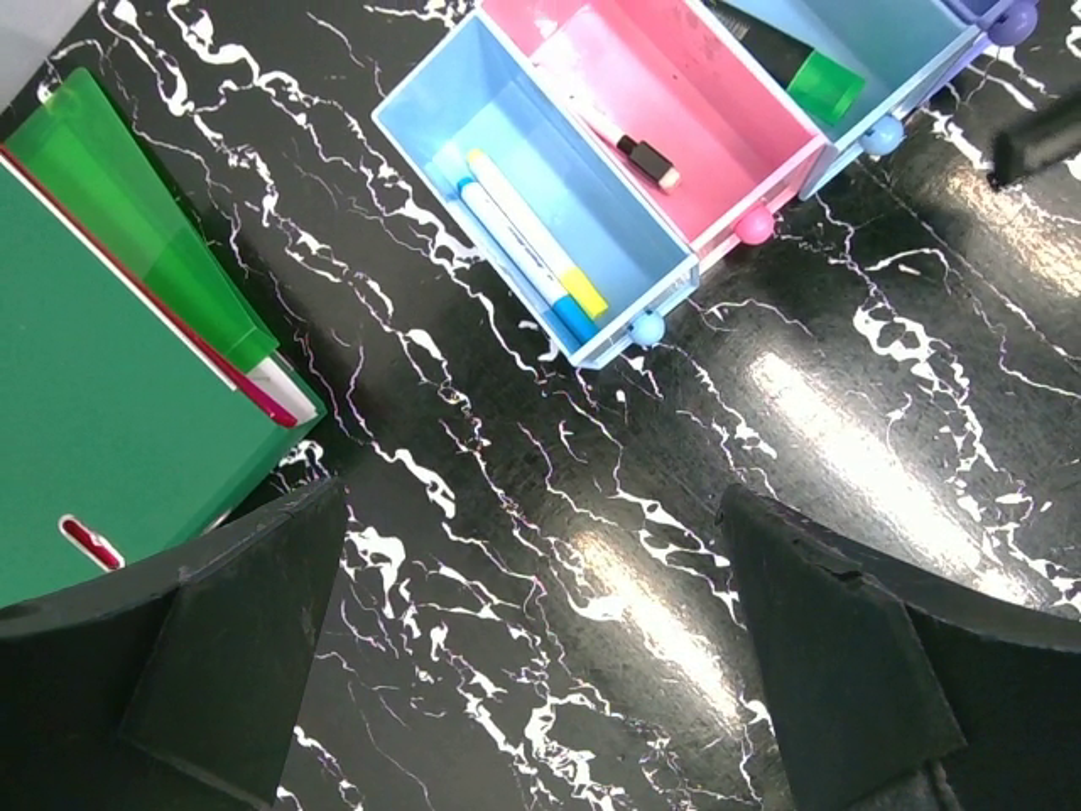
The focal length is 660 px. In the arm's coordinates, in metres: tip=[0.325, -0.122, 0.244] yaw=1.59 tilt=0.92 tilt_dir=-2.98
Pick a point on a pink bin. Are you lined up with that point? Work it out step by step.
Pink bin: at (654, 63)
Going straight down, the gripper lands at: (613, 461)
Gap right in the picture ≈ 0.023 m
Gap up in the picture ≈ 0.227 m
Picture right, in the arm's axes = (cos(yaw), sin(yaw)) = (cos(1.59), sin(1.59)) = (-0.019, 1.000)
Picture up, in the arm's axes = (-sin(yaw), cos(yaw)) = (-1.000, -0.019)
Move = gap right × picture right + gap up × picture up = 0.023 × (-0.019, 1.000) + 0.227 × (-1.000, -0.019) = (-0.227, 0.019) m
Target = tip + move = (0.325, -0.122) + (-0.227, 0.019) = (0.098, -0.103) m
Length of the move = √((-0.227)² + 0.019²) = 0.228 m
Lined up (within 0.02 m)? 0.228 ≥ 0.02, so no
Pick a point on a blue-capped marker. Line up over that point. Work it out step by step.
Blue-capped marker: at (509, 237)
Going straight down, the gripper lands at: (613, 461)
Gap right in the picture ≈ -0.060 m
Gap up in the picture ≈ 0.128 m
Picture right, in the arm's axes = (cos(yaw), sin(yaw)) = (cos(1.59), sin(1.59)) = (-0.019, 1.000)
Picture up, in the arm's axes = (-sin(yaw), cos(yaw)) = (-1.000, -0.019)
Move = gap right × picture right + gap up × picture up = -0.060 × (-0.019, 1.000) + 0.128 × (-1.000, -0.019) = (-0.127, -0.062) m
Target = tip + move = (0.325, -0.122) + (-0.127, -0.062) = (0.198, -0.184) m
Length of the move = √((-0.127)² + (-0.062)²) = 0.141 m
Lined up to begin with (within 0.02 m)? 0.141 ≥ 0.02, so no
